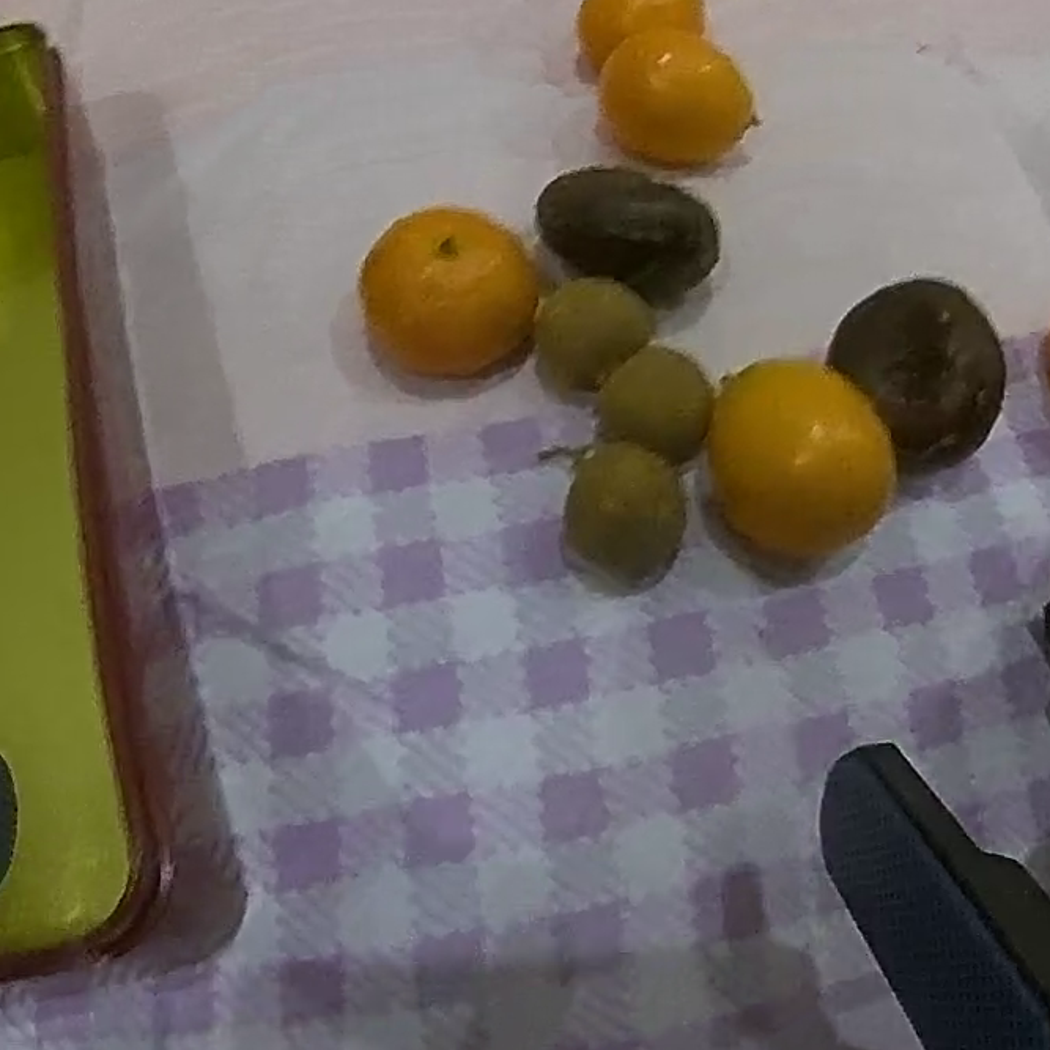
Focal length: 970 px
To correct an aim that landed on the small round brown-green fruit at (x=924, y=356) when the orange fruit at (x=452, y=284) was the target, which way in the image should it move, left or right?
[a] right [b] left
b
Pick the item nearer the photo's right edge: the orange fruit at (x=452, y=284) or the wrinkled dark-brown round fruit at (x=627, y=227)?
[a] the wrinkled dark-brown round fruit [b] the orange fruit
a
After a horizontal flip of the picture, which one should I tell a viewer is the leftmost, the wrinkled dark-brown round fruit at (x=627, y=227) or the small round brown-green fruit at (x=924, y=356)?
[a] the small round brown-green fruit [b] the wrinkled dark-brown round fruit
a
